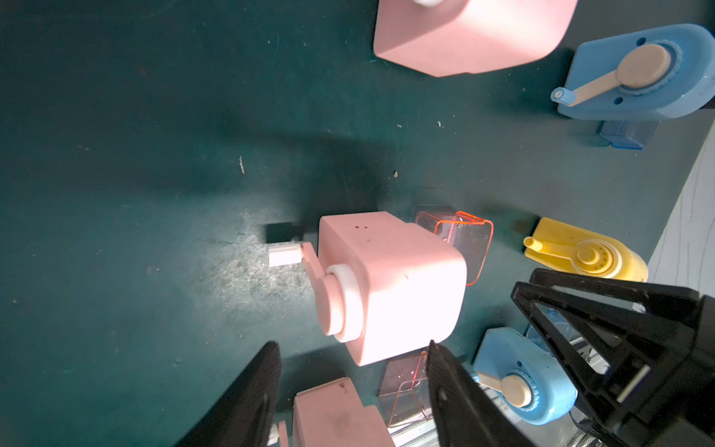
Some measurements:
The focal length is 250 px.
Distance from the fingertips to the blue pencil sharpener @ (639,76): two hundred seventy-one millimetres.
